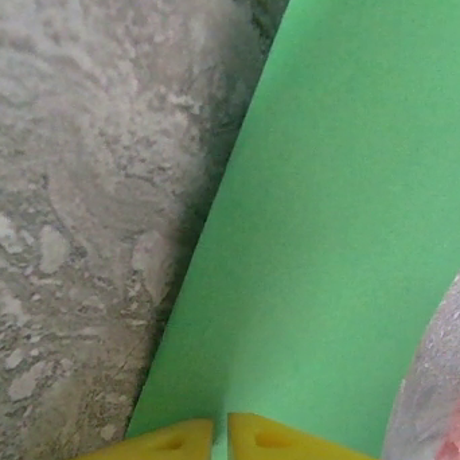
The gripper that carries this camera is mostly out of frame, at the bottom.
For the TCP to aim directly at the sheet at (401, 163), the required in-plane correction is 35 millimetres to the right and 43 millimetres up.
